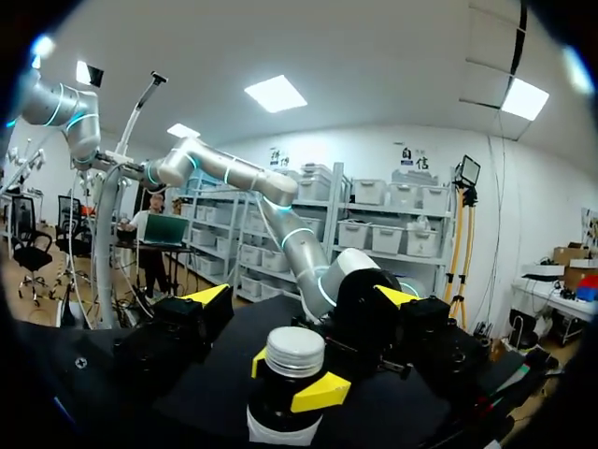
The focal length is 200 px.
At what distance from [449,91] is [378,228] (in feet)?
5.465

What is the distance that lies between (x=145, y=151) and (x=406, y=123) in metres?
5.701

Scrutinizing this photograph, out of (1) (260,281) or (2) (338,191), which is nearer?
(2) (338,191)

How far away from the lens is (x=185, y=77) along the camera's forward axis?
169.8 centimetres

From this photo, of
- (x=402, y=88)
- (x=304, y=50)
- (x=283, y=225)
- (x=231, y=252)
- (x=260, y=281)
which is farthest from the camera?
(x=231, y=252)

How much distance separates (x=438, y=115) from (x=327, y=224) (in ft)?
6.231

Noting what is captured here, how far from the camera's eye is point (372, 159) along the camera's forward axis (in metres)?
2.306

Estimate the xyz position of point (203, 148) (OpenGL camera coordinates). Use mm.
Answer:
(-356, 255, -604)

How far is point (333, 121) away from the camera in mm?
2489

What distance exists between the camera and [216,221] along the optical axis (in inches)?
108.41

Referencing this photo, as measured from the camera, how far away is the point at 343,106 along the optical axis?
2127mm

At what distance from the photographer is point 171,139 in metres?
3.665

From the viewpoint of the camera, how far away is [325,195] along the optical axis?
216.3cm

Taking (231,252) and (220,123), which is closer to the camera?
(231,252)

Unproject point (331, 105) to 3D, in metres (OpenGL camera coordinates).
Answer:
(0.350, 1.441, -2.165)

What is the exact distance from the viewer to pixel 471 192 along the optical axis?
127.8cm

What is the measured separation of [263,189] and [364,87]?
1.901 m

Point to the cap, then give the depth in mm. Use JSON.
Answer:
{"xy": [294, 352], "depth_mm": 102}
